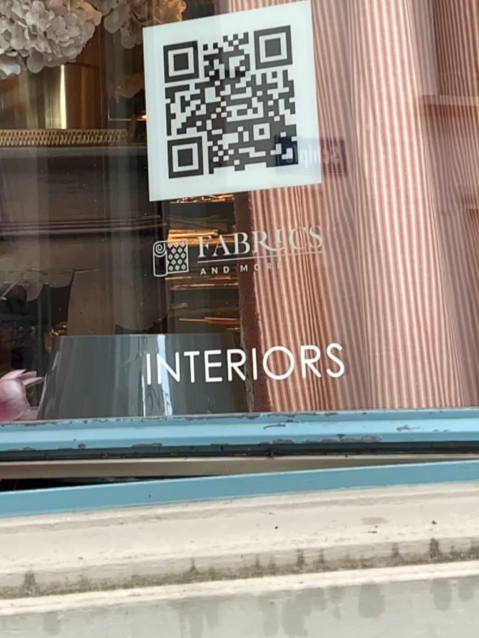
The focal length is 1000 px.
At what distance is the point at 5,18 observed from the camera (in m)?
1.41

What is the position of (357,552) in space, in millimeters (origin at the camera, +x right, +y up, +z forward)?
(83, -162, 718)

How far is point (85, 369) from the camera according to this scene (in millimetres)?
1209

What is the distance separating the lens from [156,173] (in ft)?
3.78

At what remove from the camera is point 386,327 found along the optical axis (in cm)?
117

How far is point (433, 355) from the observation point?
115cm

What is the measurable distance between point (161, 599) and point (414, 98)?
69cm

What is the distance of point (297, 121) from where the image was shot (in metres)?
1.08

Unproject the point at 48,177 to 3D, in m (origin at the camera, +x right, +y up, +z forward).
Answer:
(-0.29, 0.21, 1.49)

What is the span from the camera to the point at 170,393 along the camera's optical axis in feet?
3.94

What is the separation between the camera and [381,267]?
117 cm

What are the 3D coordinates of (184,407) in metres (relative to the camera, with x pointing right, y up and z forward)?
(-0.06, -0.10, 1.20)

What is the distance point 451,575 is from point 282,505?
5.8 inches

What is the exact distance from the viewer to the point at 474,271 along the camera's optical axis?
115 centimetres

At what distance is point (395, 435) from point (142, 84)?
506 millimetres
